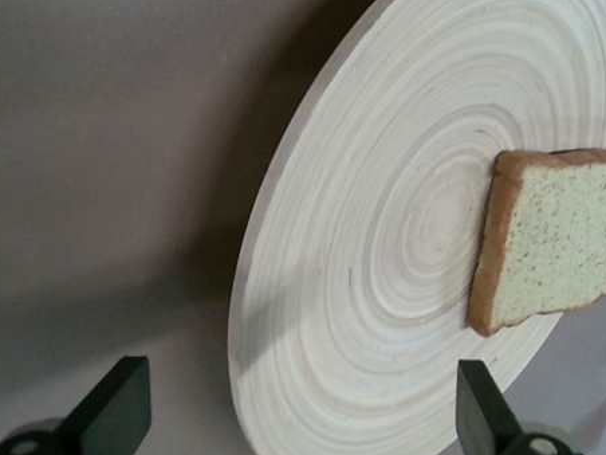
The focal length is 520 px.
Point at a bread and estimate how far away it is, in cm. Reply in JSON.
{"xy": [570, 215], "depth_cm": 31.2}
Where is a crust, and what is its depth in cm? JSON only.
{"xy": [511, 164], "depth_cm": 28.6}
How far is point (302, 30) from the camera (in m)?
0.199
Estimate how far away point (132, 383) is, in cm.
13.7
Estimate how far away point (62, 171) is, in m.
0.160
